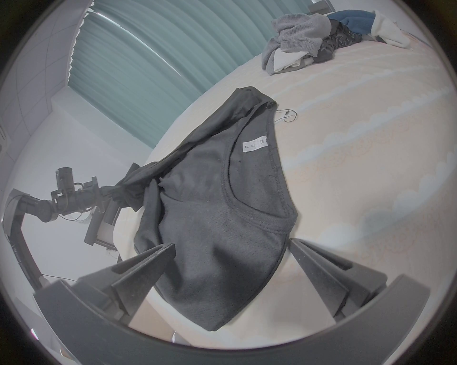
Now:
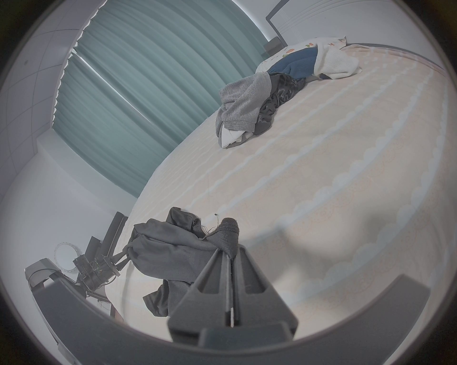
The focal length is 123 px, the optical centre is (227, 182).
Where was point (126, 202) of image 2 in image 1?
[143, 154]
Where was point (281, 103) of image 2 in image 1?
[339, 46]
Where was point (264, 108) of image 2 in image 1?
[325, 41]
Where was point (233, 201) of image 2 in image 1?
[305, 104]
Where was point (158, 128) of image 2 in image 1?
[183, 77]
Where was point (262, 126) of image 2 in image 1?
[326, 54]
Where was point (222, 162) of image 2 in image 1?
[275, 83]
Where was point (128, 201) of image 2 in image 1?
[145, 153]
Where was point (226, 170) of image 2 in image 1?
[285, 86]
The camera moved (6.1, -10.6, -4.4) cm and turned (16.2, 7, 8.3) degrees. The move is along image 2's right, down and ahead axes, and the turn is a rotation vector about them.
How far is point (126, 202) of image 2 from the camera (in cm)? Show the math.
Match in image 1: (143, 154)
Lens distortion: too large to triangulate
Estimated depth ≈ 204.4 cm
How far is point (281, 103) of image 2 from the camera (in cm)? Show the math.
Match in image 1: (339, 46)
Lens distortion: too large to triangulate
Estimated depth ≈ 30.7 cm
